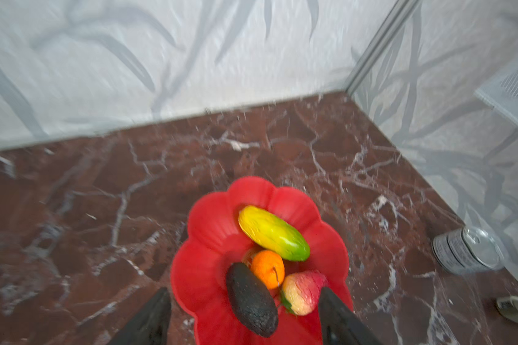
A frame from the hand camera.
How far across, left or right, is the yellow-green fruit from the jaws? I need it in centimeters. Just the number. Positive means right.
+4.9
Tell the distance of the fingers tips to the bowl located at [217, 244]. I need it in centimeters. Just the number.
23.9
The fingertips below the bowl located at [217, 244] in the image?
yes
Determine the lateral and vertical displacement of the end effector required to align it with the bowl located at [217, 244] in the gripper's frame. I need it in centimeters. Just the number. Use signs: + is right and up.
[-3.9, -14.2]
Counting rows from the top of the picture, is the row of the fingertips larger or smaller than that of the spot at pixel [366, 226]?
larger
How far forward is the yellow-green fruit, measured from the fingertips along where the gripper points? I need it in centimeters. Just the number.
18.3
